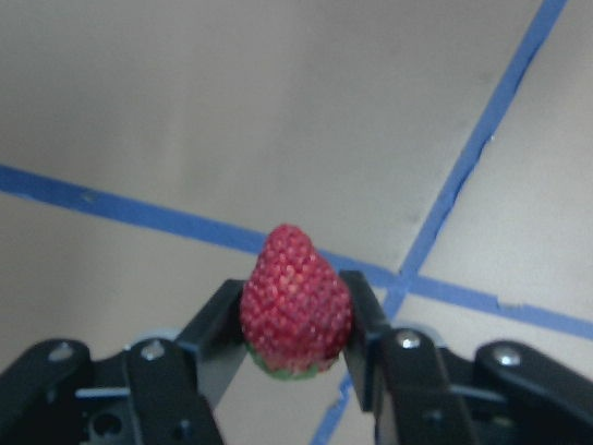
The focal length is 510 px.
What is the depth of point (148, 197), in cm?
17.6
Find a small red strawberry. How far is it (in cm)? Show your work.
Position in the image: (295, 302)
Edge pixels: (256, 266), (332, 363)
Size in the image = √((332 − 256)² + (363 − 266)²) = 123 px
Real size ≈ 3.2 cm
Distance = focal length × real size ÷ size in the image = 510 × 3.2 ÷ 123 = 13.3 cm
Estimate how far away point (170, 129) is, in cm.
16.8
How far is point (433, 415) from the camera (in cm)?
8.1
